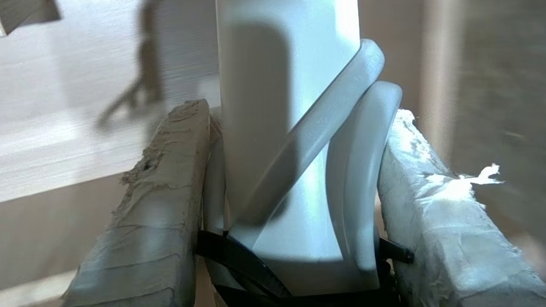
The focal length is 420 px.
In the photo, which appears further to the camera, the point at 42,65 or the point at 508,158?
the point at 508,158

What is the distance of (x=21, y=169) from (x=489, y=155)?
0.443 metres

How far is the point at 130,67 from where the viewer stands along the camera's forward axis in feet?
1.109

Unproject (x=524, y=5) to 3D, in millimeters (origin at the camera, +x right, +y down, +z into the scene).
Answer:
(201, -119, 331)

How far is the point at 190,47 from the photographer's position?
1.136 ft

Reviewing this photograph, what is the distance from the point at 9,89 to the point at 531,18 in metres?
0.420

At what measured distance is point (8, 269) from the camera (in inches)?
12.16

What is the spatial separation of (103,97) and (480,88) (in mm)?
352

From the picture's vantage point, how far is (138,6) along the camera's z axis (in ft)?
1.048

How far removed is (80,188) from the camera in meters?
0.368

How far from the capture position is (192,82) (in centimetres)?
36.0

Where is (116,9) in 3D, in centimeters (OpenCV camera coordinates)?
(-12.4, -11.4, 31.6)

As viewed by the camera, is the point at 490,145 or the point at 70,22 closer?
the point at 70,22

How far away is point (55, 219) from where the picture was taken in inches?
13.60

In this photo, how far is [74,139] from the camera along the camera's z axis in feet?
1.144

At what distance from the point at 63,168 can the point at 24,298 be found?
0.112 metres

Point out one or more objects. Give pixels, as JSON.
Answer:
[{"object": "handle", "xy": [286, 67]}]
